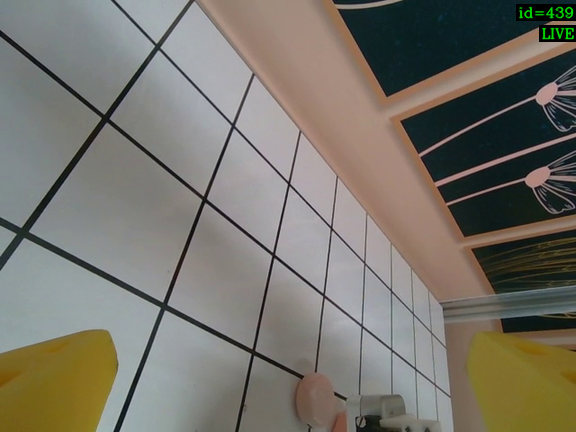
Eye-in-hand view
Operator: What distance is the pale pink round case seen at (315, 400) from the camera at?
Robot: 13.2in.
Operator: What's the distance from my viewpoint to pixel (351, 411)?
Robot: 7.7in.
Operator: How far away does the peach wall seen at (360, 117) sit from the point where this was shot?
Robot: 19.5in.
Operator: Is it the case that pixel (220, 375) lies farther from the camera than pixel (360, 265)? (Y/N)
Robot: N.
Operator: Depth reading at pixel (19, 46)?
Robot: 8.7in.
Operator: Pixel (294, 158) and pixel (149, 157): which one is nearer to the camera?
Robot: Pixel (149, 157).
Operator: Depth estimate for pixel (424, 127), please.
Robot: 19.4in.
